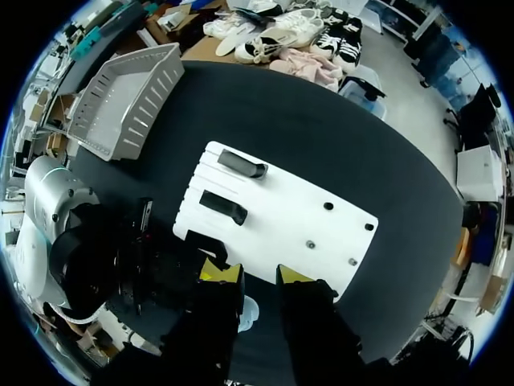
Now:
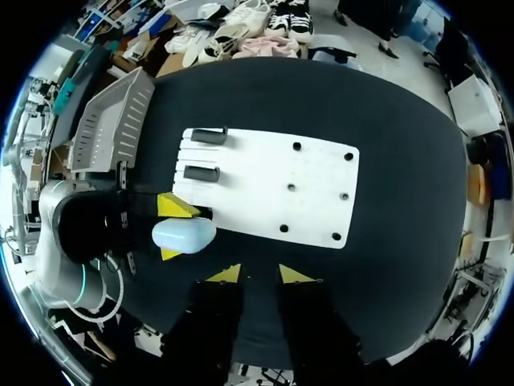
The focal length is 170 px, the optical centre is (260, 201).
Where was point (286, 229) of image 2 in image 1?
hidden
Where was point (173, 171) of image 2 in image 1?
[184, 185]
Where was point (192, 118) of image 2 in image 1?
[218, 126]
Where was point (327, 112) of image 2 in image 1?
[364, 174]
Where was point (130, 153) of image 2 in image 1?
[137, 142]
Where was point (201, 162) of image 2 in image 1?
[222, 189]
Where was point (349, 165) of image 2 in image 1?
[367, 234]
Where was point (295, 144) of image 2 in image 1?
[327, 203]
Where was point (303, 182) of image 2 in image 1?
[322, 242]
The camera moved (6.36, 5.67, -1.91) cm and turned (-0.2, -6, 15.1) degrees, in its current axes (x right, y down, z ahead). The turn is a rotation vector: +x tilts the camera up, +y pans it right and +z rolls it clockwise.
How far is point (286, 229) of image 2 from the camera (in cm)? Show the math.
Same point in image 1: hidden, so can't triangulate
Estimated depth: about 24.0 cm
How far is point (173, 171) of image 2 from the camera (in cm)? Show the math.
Same point in image 1: (184, 185)
Lens distortion: too large to triangulate
Estimated depth: about 28.2 cm
